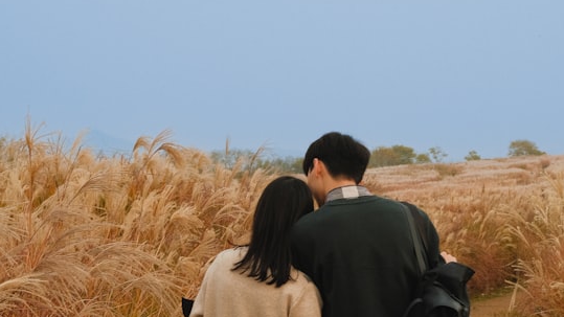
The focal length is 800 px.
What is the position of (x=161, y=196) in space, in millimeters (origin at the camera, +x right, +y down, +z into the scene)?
(-944, 298, 6414)

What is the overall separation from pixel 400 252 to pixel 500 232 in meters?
9.60

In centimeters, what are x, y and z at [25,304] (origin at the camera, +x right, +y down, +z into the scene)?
(-122, 70, 391)

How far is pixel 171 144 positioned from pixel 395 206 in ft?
17.2

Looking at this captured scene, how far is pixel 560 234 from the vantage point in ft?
26.2

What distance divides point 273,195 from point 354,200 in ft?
1.16

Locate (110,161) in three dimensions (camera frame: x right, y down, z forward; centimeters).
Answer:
(-184, 4, 880)

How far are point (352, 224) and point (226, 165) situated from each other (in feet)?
26.0

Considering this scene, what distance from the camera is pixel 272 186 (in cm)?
347

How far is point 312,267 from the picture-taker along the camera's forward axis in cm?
345

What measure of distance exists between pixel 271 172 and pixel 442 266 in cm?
930

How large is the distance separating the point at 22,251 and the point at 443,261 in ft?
7.52

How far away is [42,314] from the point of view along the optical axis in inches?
167

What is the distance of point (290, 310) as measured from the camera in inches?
131

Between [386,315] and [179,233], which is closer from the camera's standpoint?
[386,315]

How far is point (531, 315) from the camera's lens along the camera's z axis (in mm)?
7573

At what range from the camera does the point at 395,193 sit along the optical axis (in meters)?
20.7

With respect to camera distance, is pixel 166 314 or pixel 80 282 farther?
pixel 166 314

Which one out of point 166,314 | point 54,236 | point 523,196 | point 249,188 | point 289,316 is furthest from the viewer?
point 523,196

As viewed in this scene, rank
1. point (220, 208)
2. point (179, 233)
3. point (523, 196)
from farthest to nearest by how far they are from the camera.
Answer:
1. point (523, 196)
2. point (220, 208)
3. point (179, 233)

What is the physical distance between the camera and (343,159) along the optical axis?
3566 millimetres

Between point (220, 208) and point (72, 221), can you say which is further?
point (220, 208)

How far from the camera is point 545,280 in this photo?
6.72 m
